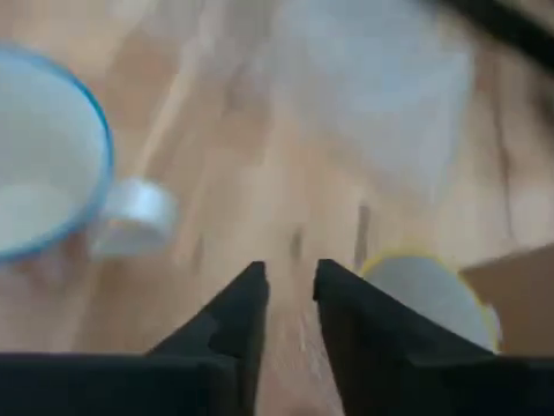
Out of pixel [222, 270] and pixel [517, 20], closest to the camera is pixel [222, 270].
